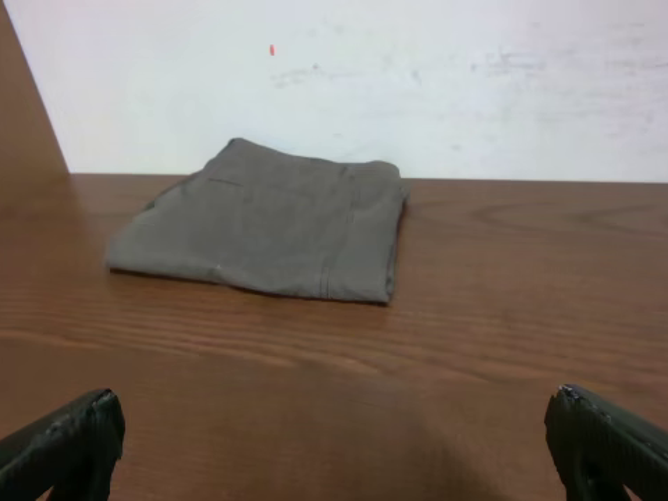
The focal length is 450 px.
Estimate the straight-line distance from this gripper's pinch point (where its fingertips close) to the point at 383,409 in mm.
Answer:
214

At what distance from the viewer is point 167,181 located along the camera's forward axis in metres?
0.646

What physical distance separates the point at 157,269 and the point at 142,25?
1.124 feet

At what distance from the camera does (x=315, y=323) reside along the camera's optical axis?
0.371 metres

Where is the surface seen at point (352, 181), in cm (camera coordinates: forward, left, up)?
(53.0, -2.2, 8.1)

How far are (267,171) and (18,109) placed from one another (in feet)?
1.197

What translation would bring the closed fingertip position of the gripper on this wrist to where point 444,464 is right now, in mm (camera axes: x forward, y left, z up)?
(165, -65, -90)

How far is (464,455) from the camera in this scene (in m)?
0.263

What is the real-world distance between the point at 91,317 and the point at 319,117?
1.171ft

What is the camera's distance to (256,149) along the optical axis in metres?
0.581

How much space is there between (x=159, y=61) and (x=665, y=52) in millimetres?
596

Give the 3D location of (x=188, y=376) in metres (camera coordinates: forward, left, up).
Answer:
(0.330, 0.106, -0.092)

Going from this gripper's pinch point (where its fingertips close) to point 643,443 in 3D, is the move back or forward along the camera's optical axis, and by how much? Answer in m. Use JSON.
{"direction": "back", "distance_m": 0.025}

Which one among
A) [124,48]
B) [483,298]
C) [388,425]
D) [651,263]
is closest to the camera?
[388,425]

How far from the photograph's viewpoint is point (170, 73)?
0.590 m

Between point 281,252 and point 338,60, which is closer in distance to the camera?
point 281,252

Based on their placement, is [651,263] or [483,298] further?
[651,263]

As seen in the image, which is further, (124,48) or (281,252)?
(124,48)

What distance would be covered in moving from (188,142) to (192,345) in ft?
1.222

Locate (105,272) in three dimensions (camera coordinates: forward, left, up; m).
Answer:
(0.456, 0.231, -0.022)

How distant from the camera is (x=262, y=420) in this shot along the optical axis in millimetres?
293

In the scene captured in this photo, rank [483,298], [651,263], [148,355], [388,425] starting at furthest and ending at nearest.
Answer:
[651,263] > [483,298] > [148,355] > [388,425]

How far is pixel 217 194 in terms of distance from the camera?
1.641 ft

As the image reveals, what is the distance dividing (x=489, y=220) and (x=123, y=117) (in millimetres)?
512

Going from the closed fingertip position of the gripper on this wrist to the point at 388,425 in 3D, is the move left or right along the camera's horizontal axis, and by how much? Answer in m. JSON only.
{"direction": "right", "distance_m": 0.035}

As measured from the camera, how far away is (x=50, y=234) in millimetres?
530

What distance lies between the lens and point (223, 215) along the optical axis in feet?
1.532
